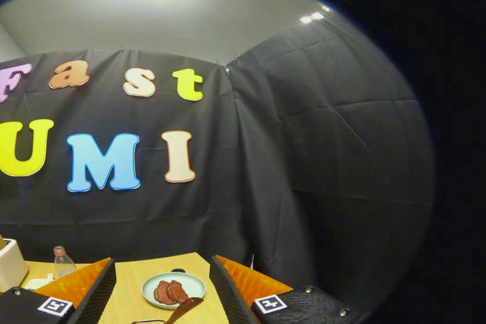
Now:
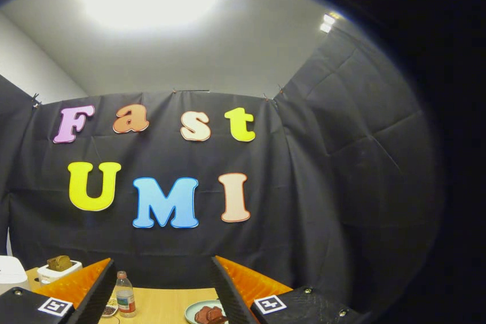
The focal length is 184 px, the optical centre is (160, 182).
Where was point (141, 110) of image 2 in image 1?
[82, 65]
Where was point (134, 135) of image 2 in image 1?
[71, 90]
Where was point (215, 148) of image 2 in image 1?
[159, 105]
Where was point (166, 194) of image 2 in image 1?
[103, 152]
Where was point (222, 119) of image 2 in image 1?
[170, 77]
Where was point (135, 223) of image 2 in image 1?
[70, 187]
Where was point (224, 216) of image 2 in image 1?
[168, 176]
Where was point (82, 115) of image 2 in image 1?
[18, 74]
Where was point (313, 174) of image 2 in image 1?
[266, 138]
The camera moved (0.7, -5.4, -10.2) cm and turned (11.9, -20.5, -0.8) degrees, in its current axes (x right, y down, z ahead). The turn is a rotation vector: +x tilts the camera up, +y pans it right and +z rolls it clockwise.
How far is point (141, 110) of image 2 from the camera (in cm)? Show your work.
Same point in image 1: (82, 65)
Lens distortion: too large to triangulate
Depth ≈ 115.8 cm
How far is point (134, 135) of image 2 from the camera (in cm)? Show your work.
Same point in image 1: (71, 90)
Lens distortion: too large to triangulate
Depth ≈ 111.2 cm
